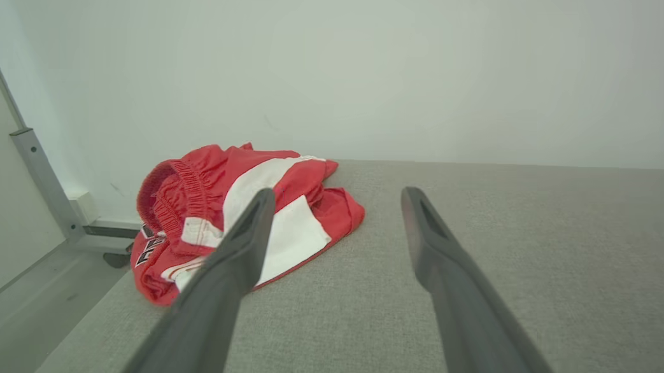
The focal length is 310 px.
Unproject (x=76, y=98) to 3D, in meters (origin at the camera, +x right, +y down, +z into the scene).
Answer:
(-0.629, -0.218, 0.741)

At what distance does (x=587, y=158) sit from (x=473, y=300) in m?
0.730

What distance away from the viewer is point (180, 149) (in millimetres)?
751

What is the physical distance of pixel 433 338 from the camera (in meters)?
0.220

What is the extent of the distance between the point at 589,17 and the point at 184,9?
74.8cm

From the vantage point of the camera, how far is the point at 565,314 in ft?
0.732

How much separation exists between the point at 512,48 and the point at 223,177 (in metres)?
0.546

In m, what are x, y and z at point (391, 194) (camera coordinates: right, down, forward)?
(0.077, 0.010, 0.389)

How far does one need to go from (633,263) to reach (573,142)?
1.400 ft

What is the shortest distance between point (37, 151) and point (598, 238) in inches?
41.40

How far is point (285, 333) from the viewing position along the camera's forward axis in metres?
0.234

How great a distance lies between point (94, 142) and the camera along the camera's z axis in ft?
2.584

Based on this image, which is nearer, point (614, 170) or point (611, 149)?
point (614, 170)

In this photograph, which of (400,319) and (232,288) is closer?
(232,288)

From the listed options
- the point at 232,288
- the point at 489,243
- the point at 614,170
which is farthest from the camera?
the point at 614,170

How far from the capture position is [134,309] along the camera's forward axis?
27.4 centimetres

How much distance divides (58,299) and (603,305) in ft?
3.415

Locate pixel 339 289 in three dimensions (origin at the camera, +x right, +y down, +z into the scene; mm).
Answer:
(7, 89, 263)

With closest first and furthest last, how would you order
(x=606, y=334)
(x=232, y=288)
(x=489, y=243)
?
(x=232, y=288) → (x=606, y=334) → (x=489, y=243)

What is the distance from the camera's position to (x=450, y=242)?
0.080 m

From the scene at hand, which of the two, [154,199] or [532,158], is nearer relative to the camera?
[154,199]

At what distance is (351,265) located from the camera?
0.933 feet

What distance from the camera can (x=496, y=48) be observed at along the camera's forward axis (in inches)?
21.53
